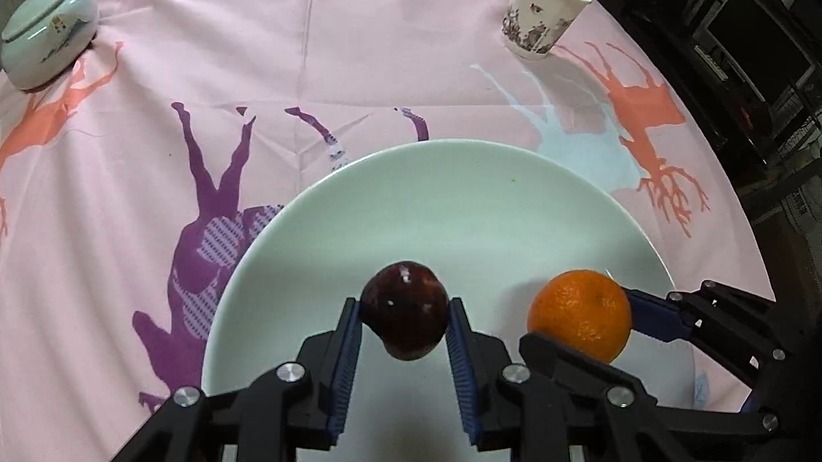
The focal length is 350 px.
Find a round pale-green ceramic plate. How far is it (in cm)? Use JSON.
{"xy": [459, 210], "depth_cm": 18.5}
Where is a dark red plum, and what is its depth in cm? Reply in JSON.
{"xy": [405, 315], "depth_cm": 10.8}
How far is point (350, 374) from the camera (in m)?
0.092
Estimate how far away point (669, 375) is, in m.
0.150
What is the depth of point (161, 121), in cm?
19.4
